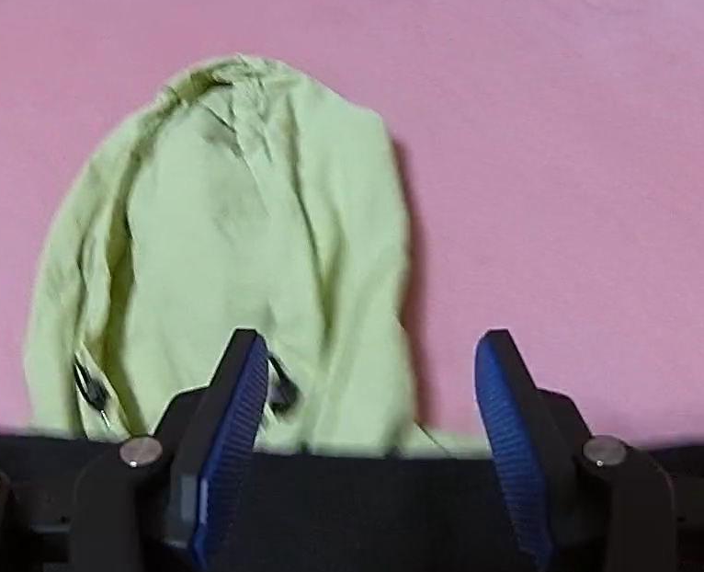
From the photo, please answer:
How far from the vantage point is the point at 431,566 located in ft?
0.655

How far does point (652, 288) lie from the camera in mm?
237

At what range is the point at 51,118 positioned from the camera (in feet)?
1.507

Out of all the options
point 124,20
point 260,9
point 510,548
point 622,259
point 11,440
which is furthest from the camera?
point 124,20

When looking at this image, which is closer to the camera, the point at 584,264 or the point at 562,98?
the point at 584,264

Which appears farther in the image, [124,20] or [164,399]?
[124,20]

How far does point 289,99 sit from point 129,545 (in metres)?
0.298

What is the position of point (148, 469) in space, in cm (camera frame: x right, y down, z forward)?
(-3.0, 2.8, 7.7)

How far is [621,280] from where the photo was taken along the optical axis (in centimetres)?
24.5

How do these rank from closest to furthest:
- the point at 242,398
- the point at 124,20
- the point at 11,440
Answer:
the point at 242,398
the point at 11,440
the point at 124,20

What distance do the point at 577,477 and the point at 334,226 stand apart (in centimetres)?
20.6

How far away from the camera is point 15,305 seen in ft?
1.186

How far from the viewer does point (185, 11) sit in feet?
1.546

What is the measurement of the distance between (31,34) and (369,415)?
0.648 m

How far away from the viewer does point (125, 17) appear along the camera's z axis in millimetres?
506

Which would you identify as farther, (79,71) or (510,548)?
(79,71)

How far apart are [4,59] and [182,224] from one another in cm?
51.3

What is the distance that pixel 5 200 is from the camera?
1.390ft

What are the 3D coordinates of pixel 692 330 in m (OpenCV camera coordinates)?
(0.153, 0.026, 0.222)

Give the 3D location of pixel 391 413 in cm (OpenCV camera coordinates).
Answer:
(1.6, 5.3, 22.8)

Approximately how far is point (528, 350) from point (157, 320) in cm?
18.6

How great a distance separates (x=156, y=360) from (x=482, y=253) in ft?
0.575

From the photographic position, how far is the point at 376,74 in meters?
0.354
